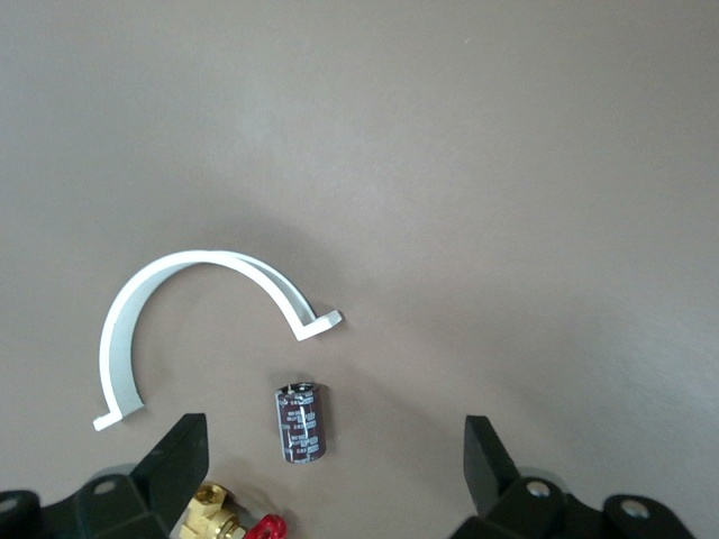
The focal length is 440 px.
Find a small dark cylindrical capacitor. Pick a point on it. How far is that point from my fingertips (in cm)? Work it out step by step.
Where the fingertips would meet: at (335, 438), depth ≈ 16.4 cm
Small dark cylindrical capacitor: at (299, 422), depth ≈ 28.5 cm
Forward = object depth − fingertip depth = 28.5 − 16.4 = 12.1 cm
Right of the fingertips ≈ -3.1 cm
Down from the fingertips ≈ 3.5 cm
Straight-line distance = √(forward² + right² + down²) = √(12.1² + (-3.1)² + 3.5²) = 13.0 cm
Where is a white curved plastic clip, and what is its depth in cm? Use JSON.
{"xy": [133, 301], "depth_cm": 31.4}
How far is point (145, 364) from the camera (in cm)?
33.3
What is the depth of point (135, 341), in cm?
33.4
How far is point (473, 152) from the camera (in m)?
0.28
